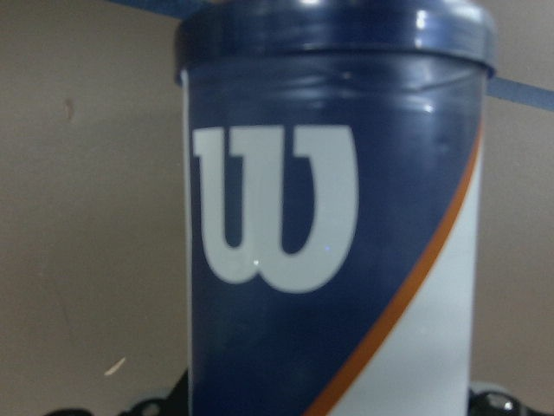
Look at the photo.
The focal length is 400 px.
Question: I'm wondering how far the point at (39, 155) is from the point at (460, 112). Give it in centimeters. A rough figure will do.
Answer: 14 centimeters

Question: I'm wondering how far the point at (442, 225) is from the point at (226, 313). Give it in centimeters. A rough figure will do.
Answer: 6 centimeters

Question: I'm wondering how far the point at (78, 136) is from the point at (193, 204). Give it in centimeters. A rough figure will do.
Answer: 8 centimeters

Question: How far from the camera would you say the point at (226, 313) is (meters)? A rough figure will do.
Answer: 0.09 meters

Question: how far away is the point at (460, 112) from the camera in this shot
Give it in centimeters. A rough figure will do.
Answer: 12 centimeters

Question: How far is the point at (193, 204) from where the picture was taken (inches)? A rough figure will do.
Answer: 4 inches

